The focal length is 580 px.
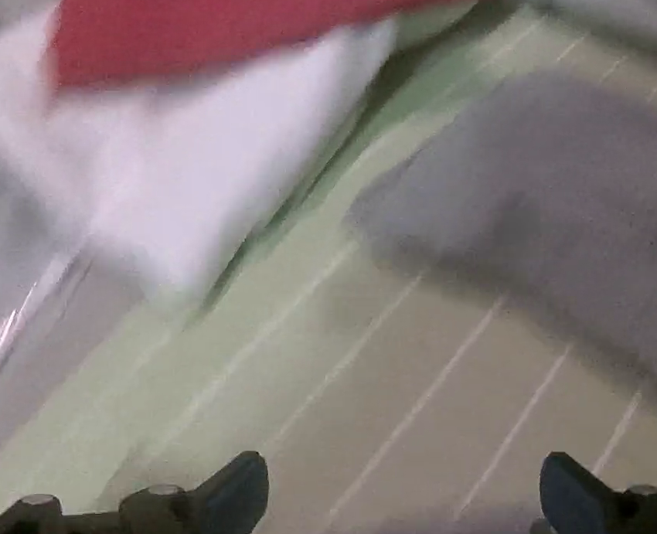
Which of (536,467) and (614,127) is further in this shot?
(614,127)

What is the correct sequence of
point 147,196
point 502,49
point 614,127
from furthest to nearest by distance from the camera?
point 502,49 → point 614,127 → point 147,196

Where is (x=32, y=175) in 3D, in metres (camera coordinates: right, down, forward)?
(-0.155, -0.050, 0.272)

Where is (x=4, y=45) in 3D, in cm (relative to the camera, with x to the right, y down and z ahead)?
(-19.2, -13.1, 28.1)

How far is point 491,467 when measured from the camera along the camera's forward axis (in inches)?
7.68

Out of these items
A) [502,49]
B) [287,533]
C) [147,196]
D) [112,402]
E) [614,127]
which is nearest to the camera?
[287,533]

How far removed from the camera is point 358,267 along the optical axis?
260mm

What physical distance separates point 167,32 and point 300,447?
0.736ft

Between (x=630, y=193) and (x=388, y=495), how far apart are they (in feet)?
0.666

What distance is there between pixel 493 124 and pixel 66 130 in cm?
23.8

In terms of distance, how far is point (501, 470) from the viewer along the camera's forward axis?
19.4 cm

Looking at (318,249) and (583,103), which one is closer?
(318,249)

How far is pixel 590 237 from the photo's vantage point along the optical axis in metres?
0.259

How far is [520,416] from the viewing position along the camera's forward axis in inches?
8.12

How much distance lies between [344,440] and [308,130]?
0.153 metres

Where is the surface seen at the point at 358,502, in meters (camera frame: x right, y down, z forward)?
(0.009, 0.083, 0.193)

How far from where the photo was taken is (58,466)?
21.2 cm

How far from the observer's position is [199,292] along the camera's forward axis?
26.0 cm

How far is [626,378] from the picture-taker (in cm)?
21.1

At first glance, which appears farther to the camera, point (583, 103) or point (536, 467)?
point (583, 103)

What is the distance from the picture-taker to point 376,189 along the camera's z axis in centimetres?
29.0

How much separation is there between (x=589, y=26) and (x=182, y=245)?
35.2 centimetres

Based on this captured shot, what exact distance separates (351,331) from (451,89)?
0.186m
